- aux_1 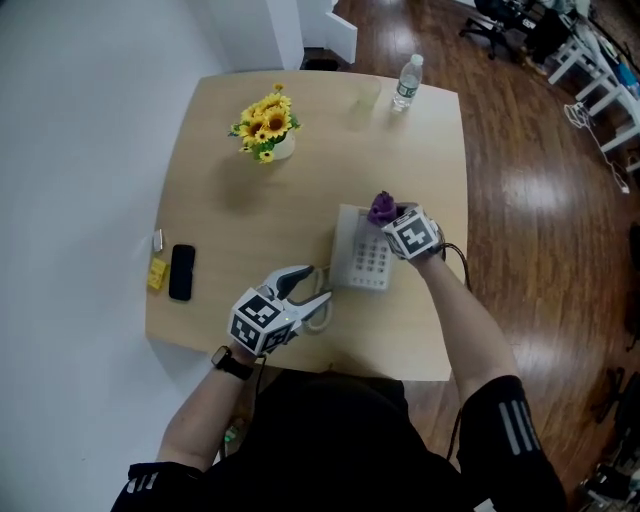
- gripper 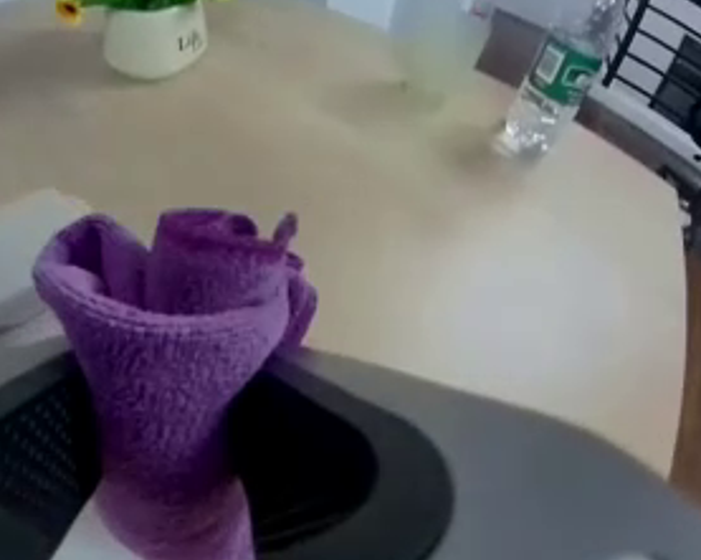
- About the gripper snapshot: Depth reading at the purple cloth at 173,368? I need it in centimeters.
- Its depth is about 7.3 cm.
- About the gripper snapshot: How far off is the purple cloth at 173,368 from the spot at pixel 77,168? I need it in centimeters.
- 26.1 cm
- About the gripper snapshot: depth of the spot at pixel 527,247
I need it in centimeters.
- 33.6 cm or so.
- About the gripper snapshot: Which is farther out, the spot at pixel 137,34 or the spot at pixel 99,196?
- The spot at pixel 137,34 is the more distant one.
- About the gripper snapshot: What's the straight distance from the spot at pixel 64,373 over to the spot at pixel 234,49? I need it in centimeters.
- Somewhere around 44.6 cm.
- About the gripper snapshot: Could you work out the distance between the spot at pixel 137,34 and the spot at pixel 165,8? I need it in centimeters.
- Approximately 3.9 cm.
